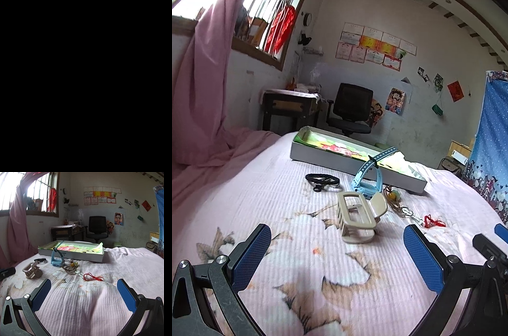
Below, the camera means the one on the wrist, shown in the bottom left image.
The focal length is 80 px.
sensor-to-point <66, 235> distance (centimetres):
121.9
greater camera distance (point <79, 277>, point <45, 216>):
point <45, 216>
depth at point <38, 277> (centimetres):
20.1
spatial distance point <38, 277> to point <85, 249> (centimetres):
35.3
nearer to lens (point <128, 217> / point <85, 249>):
point <85, 249>
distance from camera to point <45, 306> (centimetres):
11.1
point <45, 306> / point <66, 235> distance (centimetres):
119.3
